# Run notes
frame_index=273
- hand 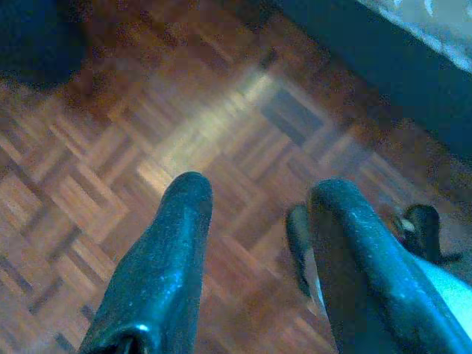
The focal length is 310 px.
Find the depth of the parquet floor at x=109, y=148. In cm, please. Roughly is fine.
70
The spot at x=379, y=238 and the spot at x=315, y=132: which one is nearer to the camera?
spot at x=379, y=238
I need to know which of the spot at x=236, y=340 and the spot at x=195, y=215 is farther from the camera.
spot at x=236, y=340
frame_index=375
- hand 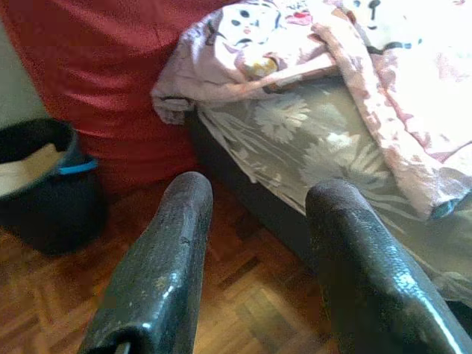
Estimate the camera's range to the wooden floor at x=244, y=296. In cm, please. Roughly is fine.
70
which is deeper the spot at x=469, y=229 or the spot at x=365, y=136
spot at x=365, y=136
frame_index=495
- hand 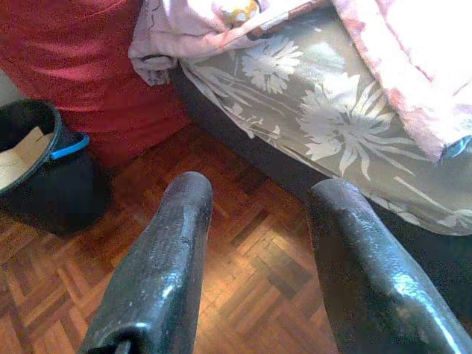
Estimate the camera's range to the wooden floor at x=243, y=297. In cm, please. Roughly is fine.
67
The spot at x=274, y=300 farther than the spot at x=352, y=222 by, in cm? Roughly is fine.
58
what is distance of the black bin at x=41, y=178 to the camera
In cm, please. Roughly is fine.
63
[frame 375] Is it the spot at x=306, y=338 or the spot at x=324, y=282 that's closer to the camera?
spot at x=324, y=282
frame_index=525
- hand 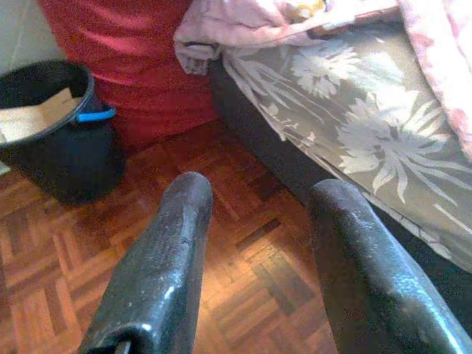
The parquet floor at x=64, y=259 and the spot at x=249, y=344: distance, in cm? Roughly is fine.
50
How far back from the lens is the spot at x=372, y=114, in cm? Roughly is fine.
40
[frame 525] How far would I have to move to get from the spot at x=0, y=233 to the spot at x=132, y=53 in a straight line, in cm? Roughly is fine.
61
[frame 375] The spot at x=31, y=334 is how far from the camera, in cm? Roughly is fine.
71
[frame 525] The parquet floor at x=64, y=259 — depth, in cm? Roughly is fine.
74
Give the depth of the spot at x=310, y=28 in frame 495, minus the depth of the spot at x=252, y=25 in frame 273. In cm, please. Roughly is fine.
-23
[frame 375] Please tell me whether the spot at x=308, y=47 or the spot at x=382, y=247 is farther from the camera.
spot at x=308, y=47
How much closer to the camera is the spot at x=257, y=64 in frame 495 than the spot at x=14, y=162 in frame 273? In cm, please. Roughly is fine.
26
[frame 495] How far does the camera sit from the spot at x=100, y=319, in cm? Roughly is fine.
6
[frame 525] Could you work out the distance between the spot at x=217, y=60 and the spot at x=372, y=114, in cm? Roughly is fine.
46
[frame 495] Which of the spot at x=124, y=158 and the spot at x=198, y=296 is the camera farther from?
spot at x=124, y=158
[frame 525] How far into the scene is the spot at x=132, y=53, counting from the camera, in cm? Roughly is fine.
72
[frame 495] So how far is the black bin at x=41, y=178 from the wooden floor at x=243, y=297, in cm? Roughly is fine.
51
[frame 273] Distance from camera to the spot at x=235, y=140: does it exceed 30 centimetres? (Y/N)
Y
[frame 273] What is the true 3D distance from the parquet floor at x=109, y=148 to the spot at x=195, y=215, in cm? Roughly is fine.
70
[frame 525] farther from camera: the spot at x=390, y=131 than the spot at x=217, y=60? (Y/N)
N
